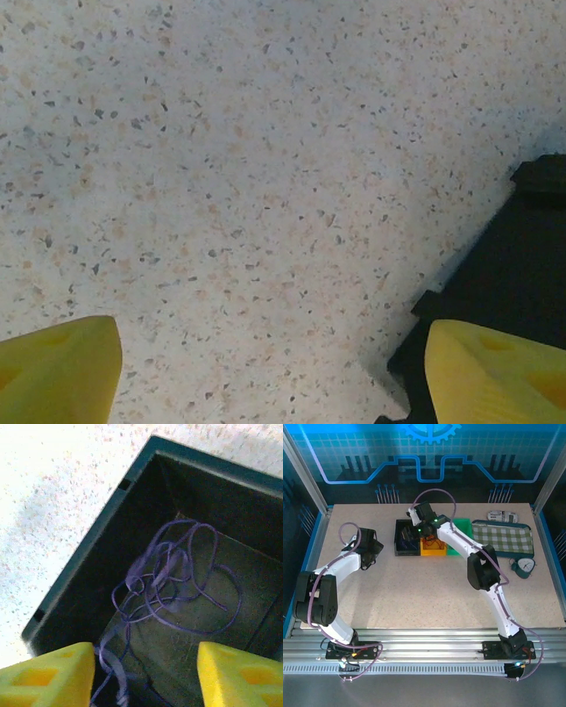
Question: In gripper-forward terms, how far away is the black bin at (555,258) from the tips? (in meters)
Answer: About 0.084 meters

